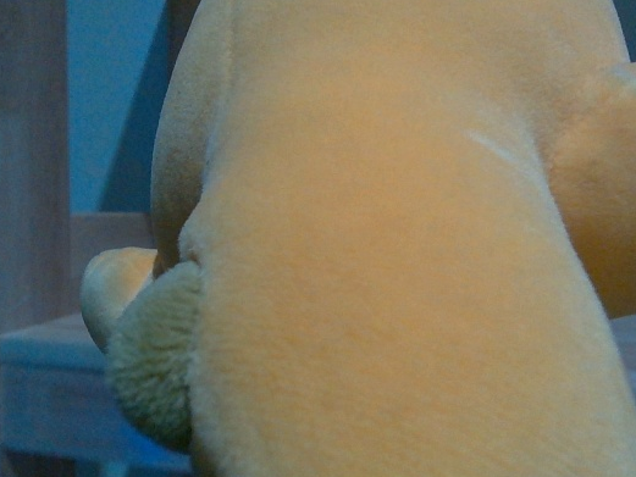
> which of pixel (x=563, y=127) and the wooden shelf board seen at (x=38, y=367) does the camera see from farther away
the wooden shelf board seen at (x=38, y=367)
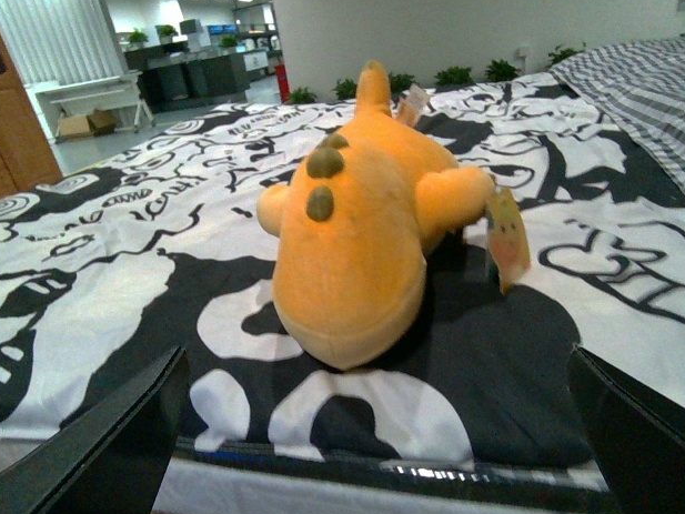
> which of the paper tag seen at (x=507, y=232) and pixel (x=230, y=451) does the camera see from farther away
the paper tag seen at (x=507, y=232)
